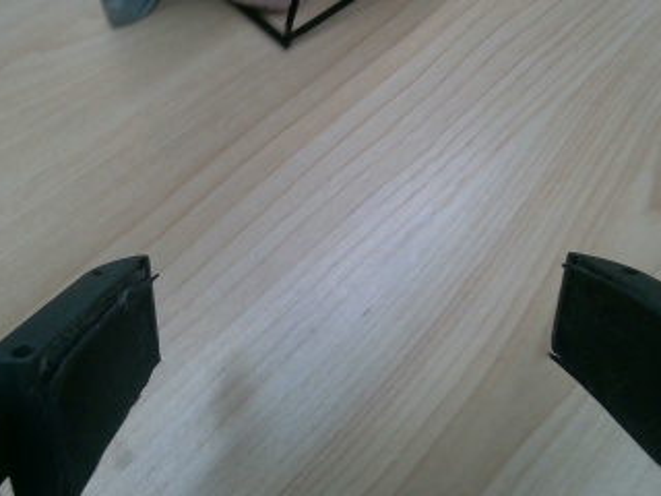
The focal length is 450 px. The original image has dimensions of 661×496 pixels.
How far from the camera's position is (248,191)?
0.547 feet

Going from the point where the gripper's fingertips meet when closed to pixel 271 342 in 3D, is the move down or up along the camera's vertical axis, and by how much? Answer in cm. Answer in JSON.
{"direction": "down", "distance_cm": 2.3}

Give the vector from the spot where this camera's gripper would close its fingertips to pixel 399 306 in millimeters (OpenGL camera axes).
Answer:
(19, -12, -37)

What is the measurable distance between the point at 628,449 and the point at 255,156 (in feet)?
0.509

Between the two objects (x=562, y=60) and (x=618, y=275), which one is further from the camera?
(x=562, y=60)

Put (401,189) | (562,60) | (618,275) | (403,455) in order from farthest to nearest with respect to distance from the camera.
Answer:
(562,60), (401,189), (403,455), (618,275)

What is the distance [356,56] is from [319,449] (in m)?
0.155

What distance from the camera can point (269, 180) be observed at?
0.168m

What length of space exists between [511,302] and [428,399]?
43 millimetres

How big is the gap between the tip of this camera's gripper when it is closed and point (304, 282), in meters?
0.042

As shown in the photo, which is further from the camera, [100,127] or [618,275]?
[100,127]

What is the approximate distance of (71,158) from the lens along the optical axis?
6.70 inches

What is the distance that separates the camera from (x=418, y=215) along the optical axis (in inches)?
6.46

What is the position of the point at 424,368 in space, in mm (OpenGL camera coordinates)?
(29, -38, -143)

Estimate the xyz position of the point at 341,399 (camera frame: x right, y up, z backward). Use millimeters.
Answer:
(3, -47, -139)

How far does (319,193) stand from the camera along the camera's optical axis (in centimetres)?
16.7

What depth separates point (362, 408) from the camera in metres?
0.138

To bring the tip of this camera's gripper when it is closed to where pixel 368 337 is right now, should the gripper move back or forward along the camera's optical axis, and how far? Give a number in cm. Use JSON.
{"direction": "forward", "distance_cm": 3.3}

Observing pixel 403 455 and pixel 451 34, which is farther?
pixel 451 34

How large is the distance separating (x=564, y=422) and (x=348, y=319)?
0.236 feet

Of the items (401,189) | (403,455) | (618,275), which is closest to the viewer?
(618,275)

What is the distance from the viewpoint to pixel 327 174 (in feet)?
0.558

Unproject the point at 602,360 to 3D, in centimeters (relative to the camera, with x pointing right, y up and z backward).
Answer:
(5.0, -2.1, -8.4)

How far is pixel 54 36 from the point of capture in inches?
7.69

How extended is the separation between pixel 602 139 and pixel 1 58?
0.836 ft

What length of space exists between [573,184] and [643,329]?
110mm

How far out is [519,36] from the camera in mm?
200
